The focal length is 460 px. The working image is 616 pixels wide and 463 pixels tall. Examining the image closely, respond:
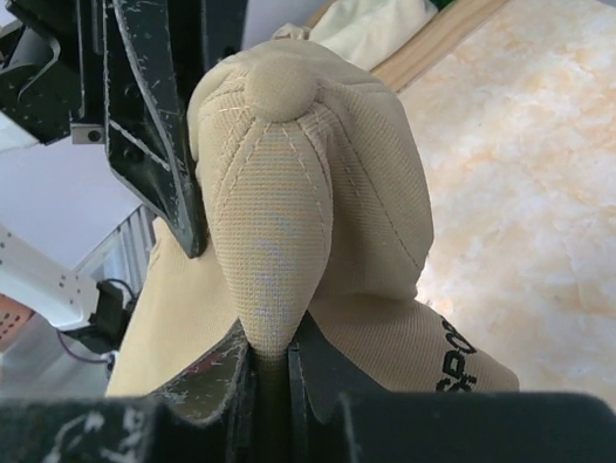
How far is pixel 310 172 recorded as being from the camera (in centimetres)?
9.9

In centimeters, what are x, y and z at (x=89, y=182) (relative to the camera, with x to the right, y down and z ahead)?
(-41.3, -9.3, 85.0)

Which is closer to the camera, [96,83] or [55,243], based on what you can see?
[96,83]

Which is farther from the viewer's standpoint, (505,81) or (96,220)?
(96,220)

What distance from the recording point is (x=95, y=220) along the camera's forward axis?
0.911m

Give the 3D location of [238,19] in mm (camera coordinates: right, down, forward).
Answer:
(-28, -86, 186)

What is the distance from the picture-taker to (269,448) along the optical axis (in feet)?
0.291

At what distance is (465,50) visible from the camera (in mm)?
622

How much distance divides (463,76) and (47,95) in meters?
0.503

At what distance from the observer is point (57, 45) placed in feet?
0.826

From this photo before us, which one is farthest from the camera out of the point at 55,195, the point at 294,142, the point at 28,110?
the point at 55,195

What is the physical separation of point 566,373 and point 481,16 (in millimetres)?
461

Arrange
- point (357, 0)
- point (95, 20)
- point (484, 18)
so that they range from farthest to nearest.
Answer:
1. point (357, 0)
2. point (484, 18)
3. point (95, 20)

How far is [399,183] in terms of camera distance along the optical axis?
123 mm

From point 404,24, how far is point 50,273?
53.8cm

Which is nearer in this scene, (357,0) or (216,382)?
(216,382)

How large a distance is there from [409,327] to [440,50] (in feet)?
1.919

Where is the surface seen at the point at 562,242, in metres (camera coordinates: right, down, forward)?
(0.245, 0.010, 0.448)

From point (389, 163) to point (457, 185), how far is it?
0.447 metres

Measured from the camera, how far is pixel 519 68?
0.563 m

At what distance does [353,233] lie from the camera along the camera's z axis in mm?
125

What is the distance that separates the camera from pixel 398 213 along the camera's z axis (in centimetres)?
12.6

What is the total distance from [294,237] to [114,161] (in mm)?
142
